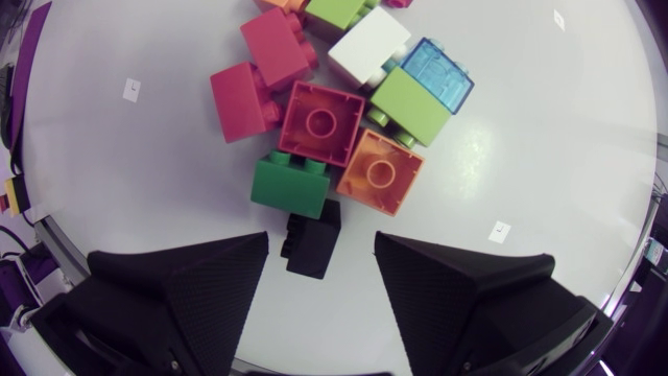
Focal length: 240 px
I'm wondering how far the small black brick at (314, 239) is from pixel (433, 206). Answer in a sentence. Answer: The distance is about 0.075m.
Camera distance of the small black brick at (314, 239)? Tell me briefly. Answer: Roughly 0.104m.
What's the z-distance of pixel (203, 117) from the camera? Tell me briefly. Answer: Somewhere near 0.123m.
the depth at pixel (355, 124)? Answer in a sentence. Answer: I'd estimate 0.100m.
In this photo, does pixel (433, 206) lie less than 0.17m from the point the shot was taken from? Write 1 for yes and 0 for no. Answer: 1
How far does pixel (408, 12) lie from the point of view of this shot? Answer in a sentence. Answer: That's 0.104m.
Which is the far one, pixel (362, 267) or pixel (329, 18)? Answer in a sentence. Answer: I'd go with pixel (362, 267).
